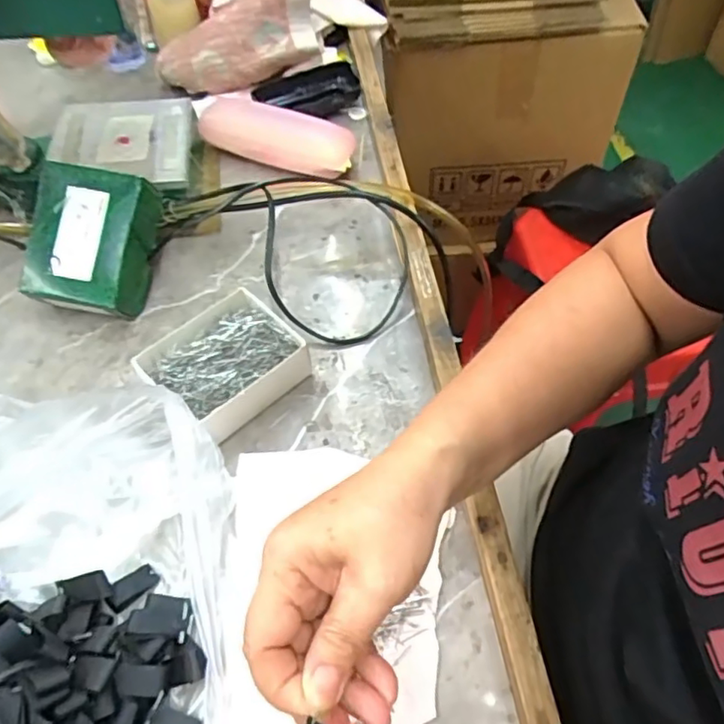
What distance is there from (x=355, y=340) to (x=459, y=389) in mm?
184

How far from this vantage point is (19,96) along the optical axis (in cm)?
68.0

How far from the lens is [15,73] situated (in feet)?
2.165

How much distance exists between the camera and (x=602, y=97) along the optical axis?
0.788m

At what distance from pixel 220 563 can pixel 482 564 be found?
0.544ft

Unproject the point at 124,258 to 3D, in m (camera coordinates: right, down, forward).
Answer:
(-0.178, -0.077, 0.468)

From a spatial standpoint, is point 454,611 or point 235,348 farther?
point 235,348

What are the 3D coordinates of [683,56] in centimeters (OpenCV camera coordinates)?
(92.3, -87.1, 174.1)

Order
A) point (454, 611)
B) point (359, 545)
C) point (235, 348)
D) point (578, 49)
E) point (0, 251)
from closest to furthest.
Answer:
1. point (359, 545)
2. point (454, 611)
3. point (235, 348)
4. point (0, 251)
5. point (578, 49)

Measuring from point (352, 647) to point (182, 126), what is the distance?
0.505 metres

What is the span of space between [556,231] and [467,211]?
184mm

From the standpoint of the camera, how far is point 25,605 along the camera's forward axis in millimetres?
361

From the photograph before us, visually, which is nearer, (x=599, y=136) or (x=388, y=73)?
(x=388, y=73)

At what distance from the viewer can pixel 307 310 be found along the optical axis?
1.664 feet

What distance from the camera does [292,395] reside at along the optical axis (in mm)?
460

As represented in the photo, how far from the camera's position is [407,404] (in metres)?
0.451

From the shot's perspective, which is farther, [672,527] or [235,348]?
[235,348]

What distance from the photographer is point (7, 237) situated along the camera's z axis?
546mm

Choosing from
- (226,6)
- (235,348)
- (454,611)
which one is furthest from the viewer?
(226,6)

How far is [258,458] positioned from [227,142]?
32.8cm

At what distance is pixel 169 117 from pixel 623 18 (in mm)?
532

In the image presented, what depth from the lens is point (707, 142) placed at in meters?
1.503

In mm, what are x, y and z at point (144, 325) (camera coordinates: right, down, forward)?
(-176, -28, 499)
